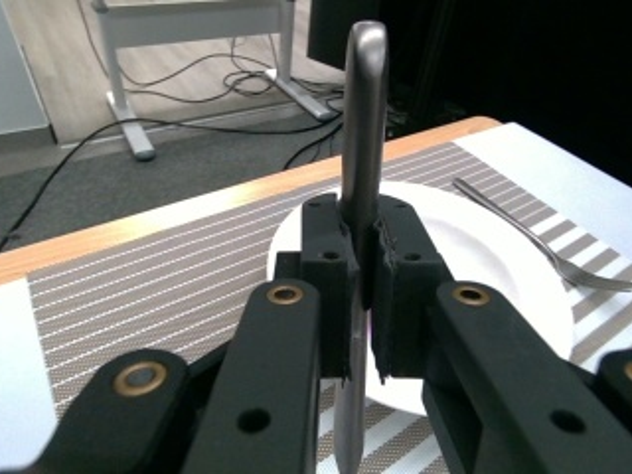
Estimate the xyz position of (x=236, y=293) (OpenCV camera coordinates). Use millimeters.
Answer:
(-59, 41, 317)

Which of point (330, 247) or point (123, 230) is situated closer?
point (330, 247)

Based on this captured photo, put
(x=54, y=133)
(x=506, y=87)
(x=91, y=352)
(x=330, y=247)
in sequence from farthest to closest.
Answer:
(x=54, y=133) → (x=506, y=87) → (x=91, y=352) → (x=330, y=247)

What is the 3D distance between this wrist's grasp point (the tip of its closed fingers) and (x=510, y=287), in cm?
25.0

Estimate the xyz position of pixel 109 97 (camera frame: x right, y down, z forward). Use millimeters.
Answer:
(-874, -591, 1830)

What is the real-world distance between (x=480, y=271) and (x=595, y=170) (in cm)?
27.5

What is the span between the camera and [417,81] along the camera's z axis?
5.260 ft

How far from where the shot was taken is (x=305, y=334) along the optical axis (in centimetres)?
6.6

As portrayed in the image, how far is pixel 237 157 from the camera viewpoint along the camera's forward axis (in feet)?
5.308

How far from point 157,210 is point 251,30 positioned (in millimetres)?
1737

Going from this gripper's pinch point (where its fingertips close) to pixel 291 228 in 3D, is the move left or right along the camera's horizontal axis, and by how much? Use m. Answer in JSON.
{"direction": "left", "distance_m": 0.025}

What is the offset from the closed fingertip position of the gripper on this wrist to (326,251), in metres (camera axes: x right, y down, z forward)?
(-0.005, 0.008, -0.022)

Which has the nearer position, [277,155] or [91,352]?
[91,352]

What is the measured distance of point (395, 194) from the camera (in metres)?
0.368

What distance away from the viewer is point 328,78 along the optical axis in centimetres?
225.8

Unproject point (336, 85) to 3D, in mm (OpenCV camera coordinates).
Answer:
(107, -771, 2182)

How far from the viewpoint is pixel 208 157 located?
1.599 metres

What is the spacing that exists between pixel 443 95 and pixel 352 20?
22.01 inches

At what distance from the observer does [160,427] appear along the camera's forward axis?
0.052m

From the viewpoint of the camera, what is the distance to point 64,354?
27.0 cm

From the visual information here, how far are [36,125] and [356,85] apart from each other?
180.7 cm

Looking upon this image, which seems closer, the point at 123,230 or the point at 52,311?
the point at 52,311

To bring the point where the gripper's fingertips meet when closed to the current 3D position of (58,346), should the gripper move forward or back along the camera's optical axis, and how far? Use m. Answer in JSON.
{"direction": "forward", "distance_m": 0.166}

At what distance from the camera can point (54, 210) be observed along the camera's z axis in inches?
51.90

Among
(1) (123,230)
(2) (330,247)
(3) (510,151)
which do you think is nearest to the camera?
(2) (330,247)

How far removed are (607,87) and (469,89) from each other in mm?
611

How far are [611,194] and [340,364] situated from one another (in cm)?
49.5
